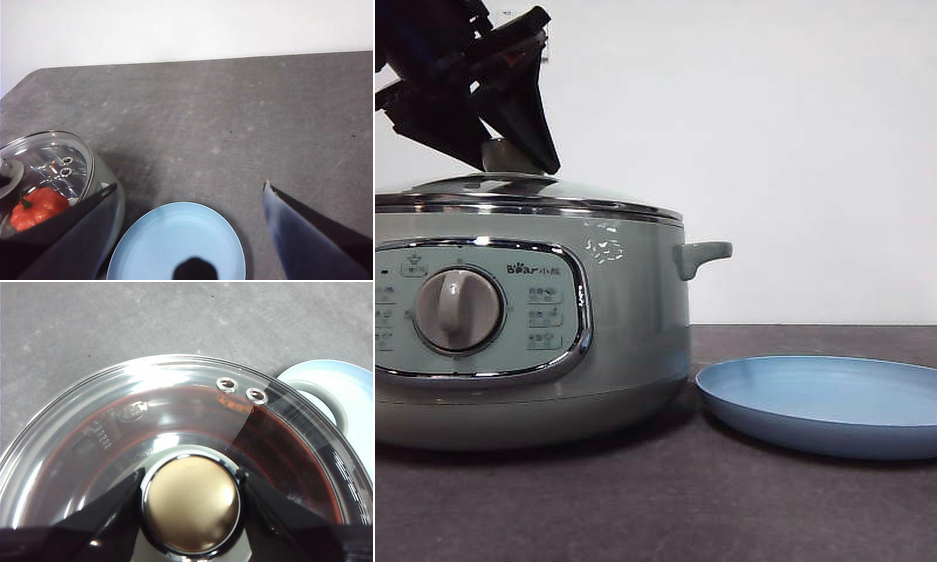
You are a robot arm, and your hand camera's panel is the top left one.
The estimated depth of the blue plate at (175, 239) from the camera is 42 centimeters.
Along the gripper's own axes, the pumpkin at (37, 208) is offset from the fingertips by 22 centimeters to the left, 16 centimeters down and 21 centimeters forward.
The side of the gripper that the blue plate at (175, 239) is on is the left.
From the hand camera's perspective, the blue plate at (175, 239) is offset from the gripper centerline by 23 centimeters down.
